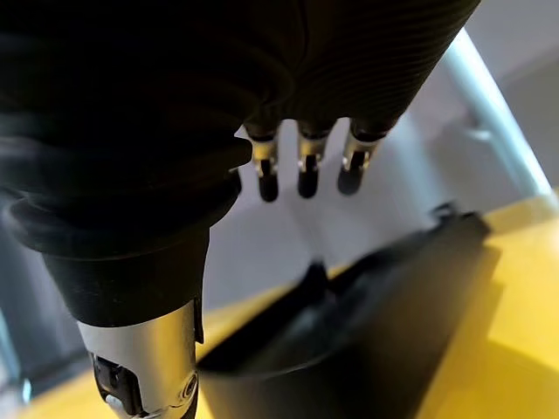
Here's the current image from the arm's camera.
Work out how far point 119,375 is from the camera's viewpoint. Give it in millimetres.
82
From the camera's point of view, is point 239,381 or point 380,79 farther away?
point 239,381
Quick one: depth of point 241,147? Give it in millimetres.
70
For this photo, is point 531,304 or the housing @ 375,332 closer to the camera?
housing @ 375,332
